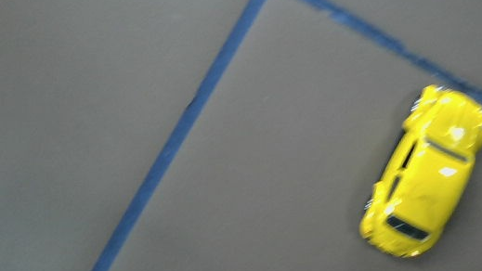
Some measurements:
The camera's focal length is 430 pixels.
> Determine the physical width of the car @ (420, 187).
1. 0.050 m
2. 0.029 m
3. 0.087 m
1
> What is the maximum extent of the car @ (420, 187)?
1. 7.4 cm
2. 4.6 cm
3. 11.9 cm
3
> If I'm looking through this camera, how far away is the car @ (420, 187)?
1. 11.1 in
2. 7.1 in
1
